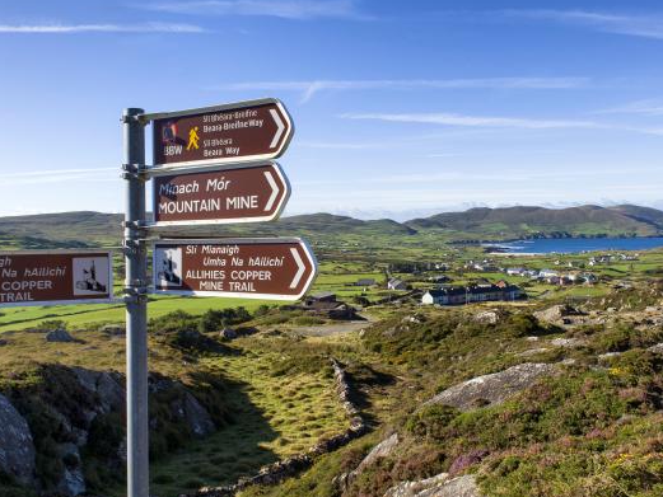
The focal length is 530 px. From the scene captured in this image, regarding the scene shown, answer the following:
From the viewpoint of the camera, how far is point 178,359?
4033cm

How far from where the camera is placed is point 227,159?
4.73 m

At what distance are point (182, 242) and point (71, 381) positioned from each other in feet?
71.0

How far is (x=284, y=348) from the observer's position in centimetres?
5164

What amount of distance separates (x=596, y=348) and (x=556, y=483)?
13.1 metres

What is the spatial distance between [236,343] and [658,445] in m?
51.2

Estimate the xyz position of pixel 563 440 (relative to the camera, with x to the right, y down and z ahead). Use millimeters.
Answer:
(5029, 4180, 11628)

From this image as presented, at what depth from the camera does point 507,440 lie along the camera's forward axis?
1301 cm

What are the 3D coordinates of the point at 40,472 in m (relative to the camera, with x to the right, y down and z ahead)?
(-9.69, 7.44, 17.21)

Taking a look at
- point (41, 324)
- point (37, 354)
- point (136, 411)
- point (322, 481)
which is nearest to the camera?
point (136, 411)

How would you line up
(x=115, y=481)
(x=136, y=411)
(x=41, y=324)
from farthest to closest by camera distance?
(x=41, y=324)
(x=115, y=481)
(x=136, y=411)

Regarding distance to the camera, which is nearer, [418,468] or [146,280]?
[146,280]

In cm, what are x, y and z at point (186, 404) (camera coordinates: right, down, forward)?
(-770, 829, 2771)

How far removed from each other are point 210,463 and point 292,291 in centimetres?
2031

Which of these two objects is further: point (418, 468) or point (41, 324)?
point (41, 324)

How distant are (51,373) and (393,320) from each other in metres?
38.5

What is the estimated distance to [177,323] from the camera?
7238 centimetres

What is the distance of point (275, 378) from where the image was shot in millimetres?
40452

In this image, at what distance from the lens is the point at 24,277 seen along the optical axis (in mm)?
4723

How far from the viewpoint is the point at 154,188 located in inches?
193

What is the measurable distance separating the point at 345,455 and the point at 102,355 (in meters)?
21.1

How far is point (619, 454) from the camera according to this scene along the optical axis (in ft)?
30.7

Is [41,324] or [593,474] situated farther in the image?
[41,324]
